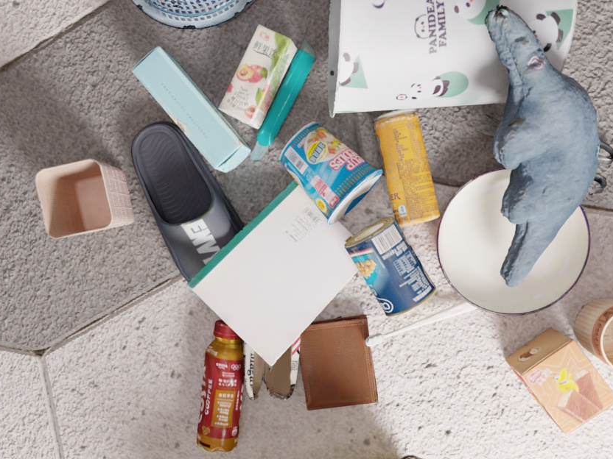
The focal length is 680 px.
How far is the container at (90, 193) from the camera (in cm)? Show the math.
Edge pixels: (40, 206), (128, 188)
True span ~ 11.9 cm
Span in pixels = sqrt((128 - 40)**2 + (206 - 188)**2) = 90 px
Depth = focal length * true span / span in pixels = 680 * 11.9 / 90 = 89.9 cm
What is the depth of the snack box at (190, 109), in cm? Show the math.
Edge pixels: (145, 55), (238, 166)
True span ~ 19.2 cm
Span in pixels = sqrt((238 - 145)**2 + (166 - 55)**2) = 145 px
Depth = focal length * true span / span in pixels = 680 * 19.2 / 145 = 90.0 cm
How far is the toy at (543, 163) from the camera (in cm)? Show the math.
Edge pixels: (502, 5), (516, 286)
True span ~ 31.4 cm
Span in pixels = sqrt((516 - 502)**2 + (286 - 5)**2) = 281 px
Depth = focal length * true span / span in pixels = 680 * 31.4 / 281 = 76.0 cm
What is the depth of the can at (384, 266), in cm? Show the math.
Edge pixels: (366, 227), (413, 307)
True span ~ 12.0 cm
Span in pixels = sqrt((413 - 366)**2 + (307 - 227)**2) = 93 px
Depth = focal length * true span / span in pixels = 680 * 12.0 / 93 = 87.7 cm
